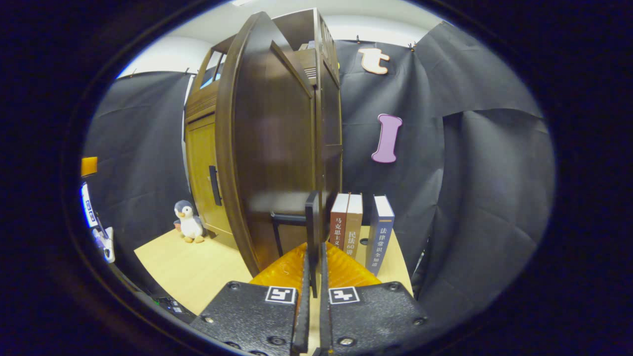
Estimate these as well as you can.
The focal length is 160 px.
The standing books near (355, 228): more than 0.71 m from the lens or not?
No.
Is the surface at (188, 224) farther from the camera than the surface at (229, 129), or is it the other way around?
The surface at (188, 224).
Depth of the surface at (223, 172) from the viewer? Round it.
0.09 m.
